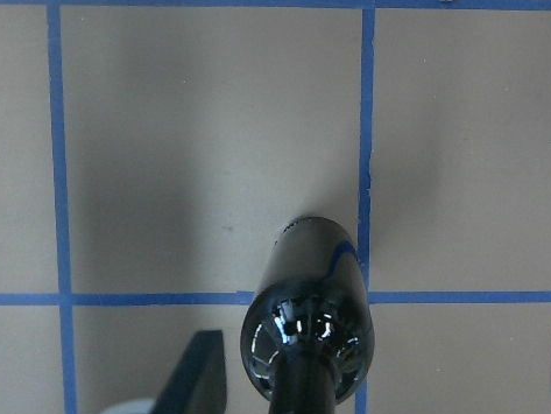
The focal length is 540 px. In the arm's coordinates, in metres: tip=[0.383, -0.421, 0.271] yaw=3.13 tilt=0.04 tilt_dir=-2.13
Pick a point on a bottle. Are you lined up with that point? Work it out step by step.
Bottle: at (308, 329)
Spot straight below the gripper: (354, 193)
Offset right in the image ≈ -0.030 m
Offset up in the image ≈ -0.042 m
Image right, in the arm's axes = (cos(yaw), sin(yaw)) = (cos(3.13), sin(3.13)) = (-1.000, 0.012)
Image up, in the arm's axes = (-sin(yaw), cos(yaw)) = (-0.012, -1.000)
Move = offset right · image right + offset up · image up = -0.030 · (-1.000, 0.012) + (-0.042) · (-0.012, -1.000) = (0.031, 0.042) m
Target = tip + move = (0.383, -0.421) + (0.031, 0.042) = (0.414, -0.379) m
Length of the move = √(0.031² + 0.042²) = 0.052 m
Lined up (within 0.02 m)? 0.052 ≥ 0.02, so no
